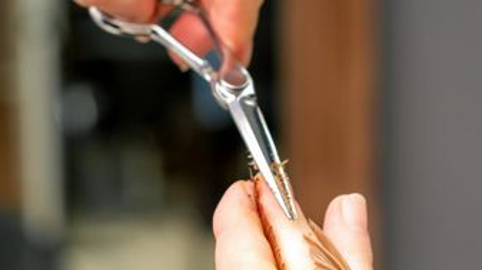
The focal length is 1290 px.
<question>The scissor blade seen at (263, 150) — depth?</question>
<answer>566 mm</answer>
